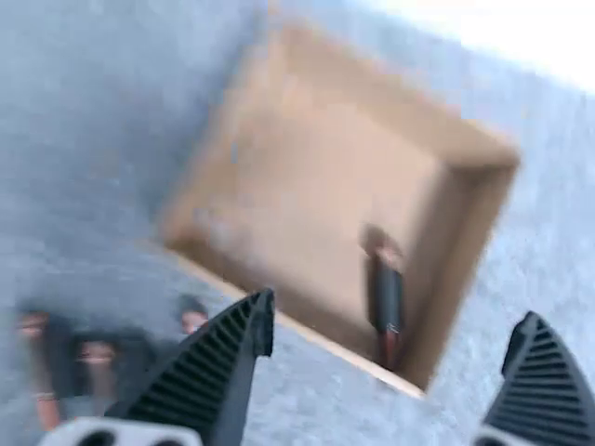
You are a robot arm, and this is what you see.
[request] what depth is pixel (352, 299) at
[reply] 26.7 cm.
[request] Report the depth value at pixel (205, 266).
[reply] 26.4 cm.
[request] What's the distance from my viewpoint to pixel (496, 277)?
[reply] 27.9 cm.
[request] I'd like the distance from the camera to pixel (418, 255).
[reply] 27.7 cm.
[request] Which is the far one, pixel (250, 350) or pixel (288, 414)?
[reply] Pixel (288, 414).
[request] How far apart are pixel (250, 350) and pixel (352, 299) in real space, point to point?
[reply] 16.7 cm.
